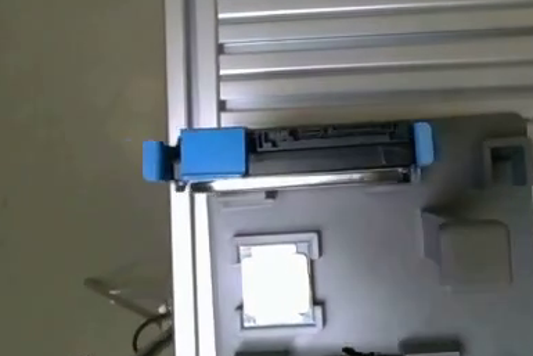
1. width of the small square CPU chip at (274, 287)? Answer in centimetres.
4.4 centimetres
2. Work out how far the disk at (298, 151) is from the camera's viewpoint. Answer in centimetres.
21.8 centimetres
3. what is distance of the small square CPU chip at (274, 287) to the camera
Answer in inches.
13.8 inches
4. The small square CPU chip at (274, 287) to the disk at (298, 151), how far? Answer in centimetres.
15.7 centimetres
